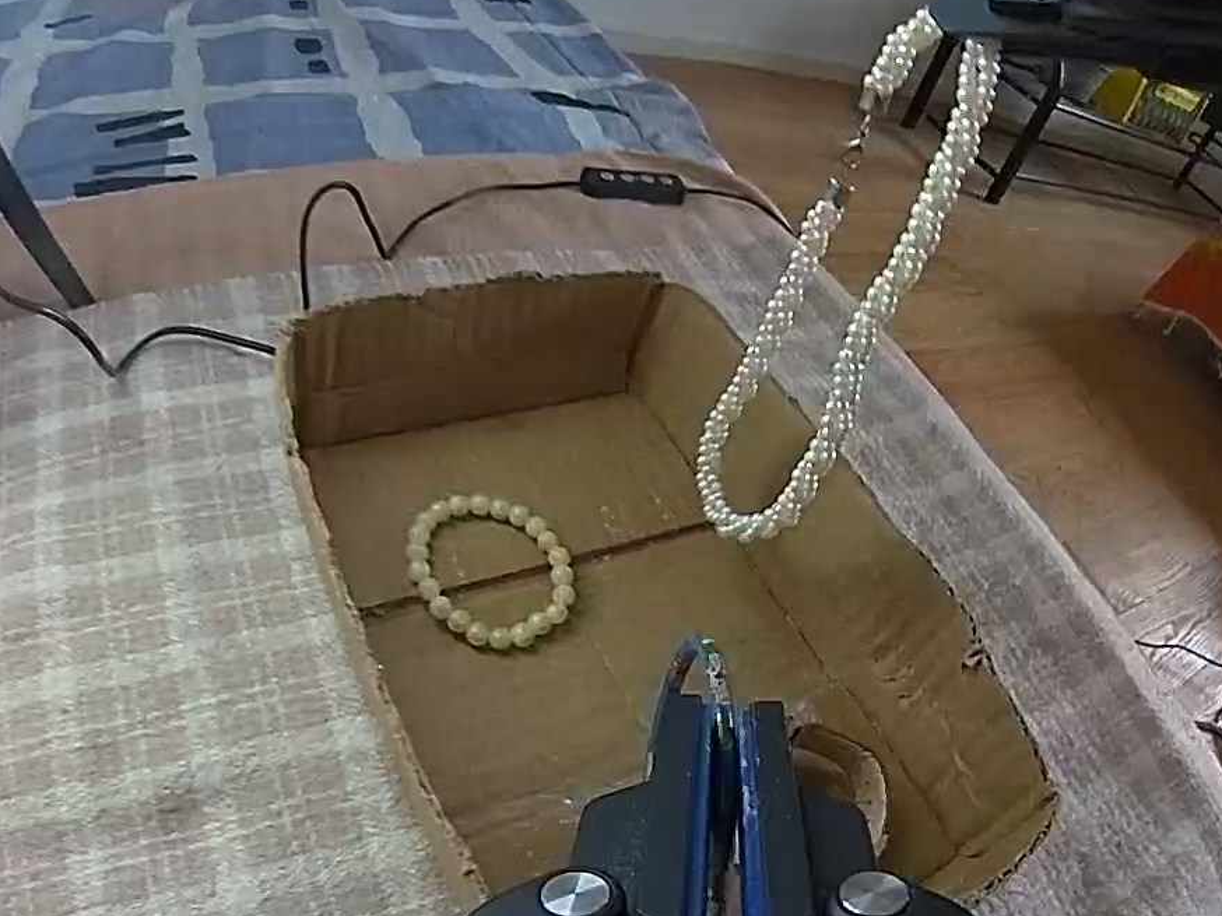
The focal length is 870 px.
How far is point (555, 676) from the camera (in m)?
0.278
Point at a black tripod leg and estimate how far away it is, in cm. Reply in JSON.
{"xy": [27, 231], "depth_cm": 26.4}
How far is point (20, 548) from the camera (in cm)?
23.2
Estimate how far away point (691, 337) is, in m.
0.349
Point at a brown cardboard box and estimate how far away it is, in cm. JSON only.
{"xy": [562, 395], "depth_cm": 36.0}
